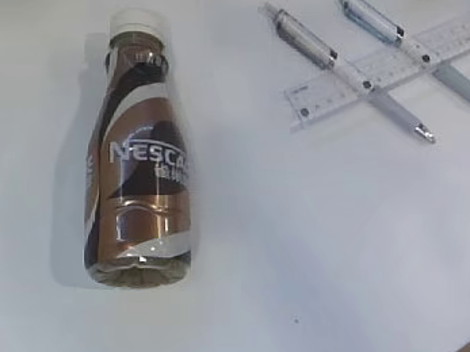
Horizontally speaking, does the coffee bottle need to move left or right to be in the middle of the image?

right

Is the coffee bottle over 4 inches across? (Y/N)

N

